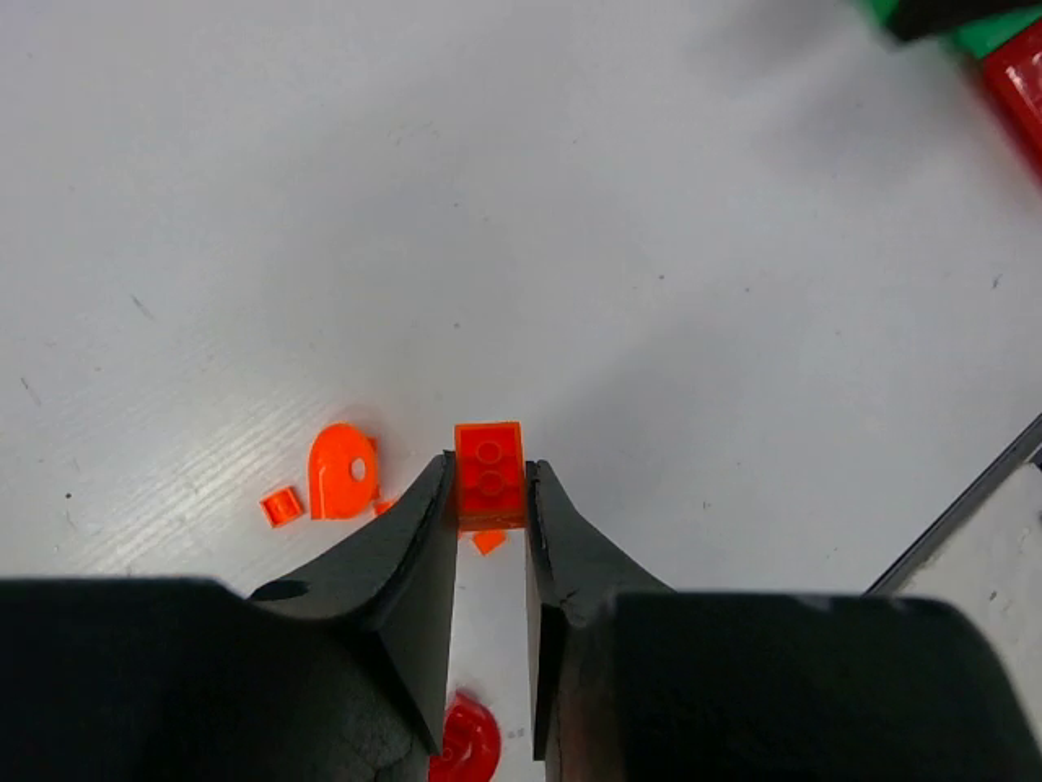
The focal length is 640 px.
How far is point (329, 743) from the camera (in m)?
0.055
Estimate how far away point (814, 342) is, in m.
0.405
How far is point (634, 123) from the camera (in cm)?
39.4
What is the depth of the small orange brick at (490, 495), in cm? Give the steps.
Real span ≈ 2.6 cm
Endpoints: (487, 424), (492, 535)
Span in pixels = √((492 − 487)² + (535 − 424)²) = 111 px
Depth = focal length × real span ÷ span in pixels = 640 × 2.6 ÷ 111 = 15.0 cm
